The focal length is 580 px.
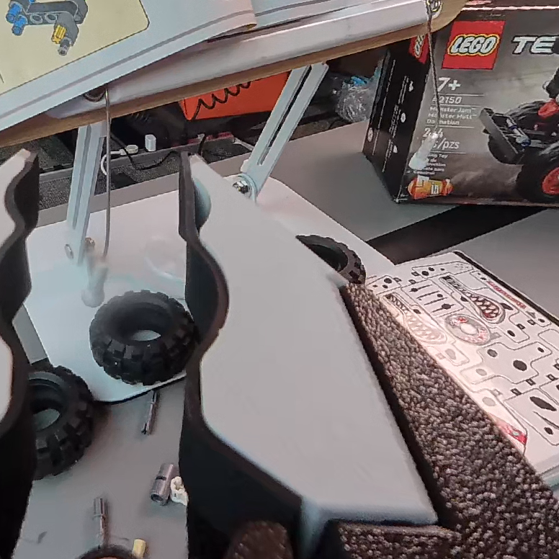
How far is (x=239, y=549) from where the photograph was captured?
0.06m

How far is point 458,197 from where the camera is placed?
1.549 feet

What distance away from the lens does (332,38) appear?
268mm

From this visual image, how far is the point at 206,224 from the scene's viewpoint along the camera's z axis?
0.355ft

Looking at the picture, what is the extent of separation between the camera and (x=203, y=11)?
0.20m
